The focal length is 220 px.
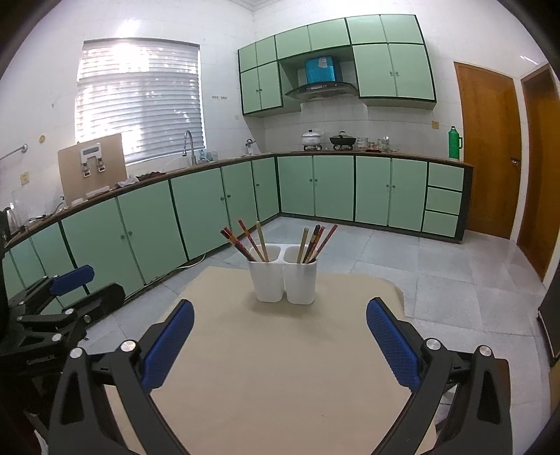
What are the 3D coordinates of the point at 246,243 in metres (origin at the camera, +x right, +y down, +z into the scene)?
(-0.318, 0.049, 2.047)

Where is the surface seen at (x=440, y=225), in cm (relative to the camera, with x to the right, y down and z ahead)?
(154.8, -11.6, 165.4)

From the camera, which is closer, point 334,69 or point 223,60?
point 334,69

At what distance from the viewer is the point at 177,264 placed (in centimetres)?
157.5

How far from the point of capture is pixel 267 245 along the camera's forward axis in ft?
1.659

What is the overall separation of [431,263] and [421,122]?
1.600 metres

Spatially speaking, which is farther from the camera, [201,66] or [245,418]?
[201,66]

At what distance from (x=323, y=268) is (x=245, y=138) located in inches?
81.73

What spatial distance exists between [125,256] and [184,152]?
1062 millimetres

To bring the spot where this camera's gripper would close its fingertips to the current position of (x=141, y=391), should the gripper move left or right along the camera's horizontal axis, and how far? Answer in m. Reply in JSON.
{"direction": "left", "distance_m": 0.048}

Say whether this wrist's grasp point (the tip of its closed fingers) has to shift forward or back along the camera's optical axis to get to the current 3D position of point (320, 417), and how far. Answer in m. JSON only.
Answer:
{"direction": "forward", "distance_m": 0.103}

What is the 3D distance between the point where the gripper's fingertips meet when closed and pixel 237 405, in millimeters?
273

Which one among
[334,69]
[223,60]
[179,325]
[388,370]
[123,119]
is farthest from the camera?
[223,60]

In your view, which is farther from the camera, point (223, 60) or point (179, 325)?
point (223, 60)

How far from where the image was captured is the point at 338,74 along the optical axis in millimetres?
1945

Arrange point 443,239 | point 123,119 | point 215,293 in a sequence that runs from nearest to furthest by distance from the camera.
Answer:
1. point 215,293
2. point 123,119
3. point 443,239

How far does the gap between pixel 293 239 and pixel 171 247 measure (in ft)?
3.612

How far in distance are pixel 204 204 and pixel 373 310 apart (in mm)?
1753

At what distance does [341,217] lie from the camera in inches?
89.55

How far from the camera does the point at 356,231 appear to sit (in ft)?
6.782

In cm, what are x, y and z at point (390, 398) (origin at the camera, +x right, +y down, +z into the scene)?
(17.4, 25.4, 23.4)

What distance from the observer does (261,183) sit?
2289 millimetres

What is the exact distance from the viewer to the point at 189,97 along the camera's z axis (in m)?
1.834

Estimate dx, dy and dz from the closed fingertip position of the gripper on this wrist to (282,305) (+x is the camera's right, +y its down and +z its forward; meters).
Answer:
(0.004, 0.121, 0.360)

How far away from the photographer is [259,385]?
0.296 metres

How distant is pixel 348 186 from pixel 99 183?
7.261ft

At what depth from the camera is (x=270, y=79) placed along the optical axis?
82.61 inches
